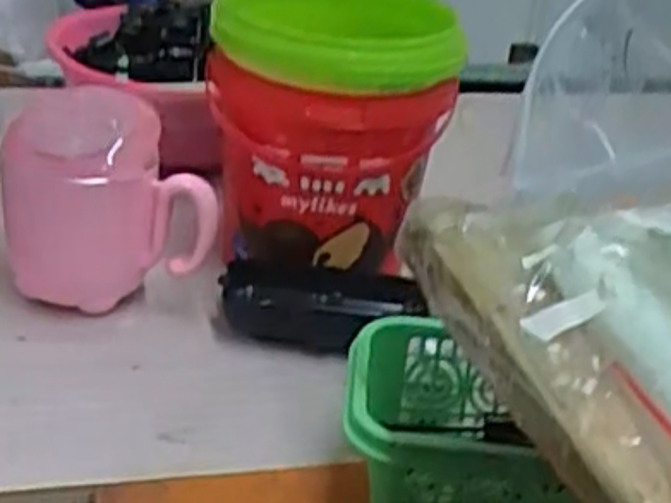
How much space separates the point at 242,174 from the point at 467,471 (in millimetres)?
225

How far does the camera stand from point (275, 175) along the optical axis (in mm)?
547

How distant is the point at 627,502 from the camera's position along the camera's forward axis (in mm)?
256

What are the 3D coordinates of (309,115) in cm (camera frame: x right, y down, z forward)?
(-1.3, -6.6, 51.9)

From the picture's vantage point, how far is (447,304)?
1.179ft

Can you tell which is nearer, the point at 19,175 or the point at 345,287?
the point at 19,175

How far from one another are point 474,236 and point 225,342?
0.216 m

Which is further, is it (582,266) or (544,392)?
(582,266)

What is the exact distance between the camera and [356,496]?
1.522ft

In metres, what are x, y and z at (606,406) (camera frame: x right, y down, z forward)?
(0.073, 0.042, 0.285)

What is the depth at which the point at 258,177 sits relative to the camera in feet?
1.809

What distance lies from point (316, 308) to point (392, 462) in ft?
0.604

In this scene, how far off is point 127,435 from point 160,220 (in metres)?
0.117

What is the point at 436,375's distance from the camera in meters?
0.474

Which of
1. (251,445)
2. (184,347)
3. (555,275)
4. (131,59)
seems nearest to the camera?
(555,275)

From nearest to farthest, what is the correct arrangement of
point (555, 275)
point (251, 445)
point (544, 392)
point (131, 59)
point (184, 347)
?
point (544, 392)
point (555, 275)
point (251, 445)
point (184, 347)
point (131, 59)

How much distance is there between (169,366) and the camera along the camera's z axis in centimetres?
52.4

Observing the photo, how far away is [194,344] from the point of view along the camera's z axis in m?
0.545

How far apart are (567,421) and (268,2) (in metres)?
0.360

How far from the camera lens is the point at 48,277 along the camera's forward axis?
55.0 cm

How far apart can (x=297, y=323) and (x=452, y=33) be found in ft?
0.557

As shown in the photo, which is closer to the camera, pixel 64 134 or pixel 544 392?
pixel 544 392

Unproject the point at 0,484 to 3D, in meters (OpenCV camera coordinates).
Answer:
(-0.141, 0.099, 0.445)
